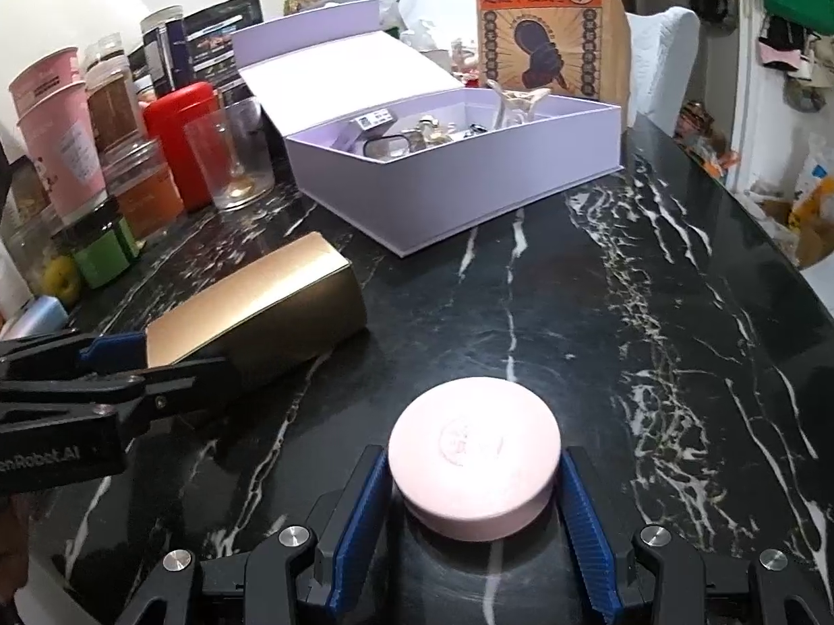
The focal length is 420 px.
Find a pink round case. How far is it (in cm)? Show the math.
Location: (475, 465)
Edges: (388, 447), (557, 470)
Size in the image = sqrt((557 - 388)^2 + (470 - 447)^2) = 171 px
Actual size: about 4.7 cm
Depth = focal length * actual size / size in the image = 420 * 4.7 / 171 = 11.5 cm
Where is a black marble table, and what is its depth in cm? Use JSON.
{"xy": [686, 304], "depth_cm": 18.4}
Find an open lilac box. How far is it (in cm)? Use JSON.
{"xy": [457, 169], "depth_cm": 23.0}
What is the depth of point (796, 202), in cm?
147.2
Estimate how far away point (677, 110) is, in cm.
59.3
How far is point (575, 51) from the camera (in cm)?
33.2
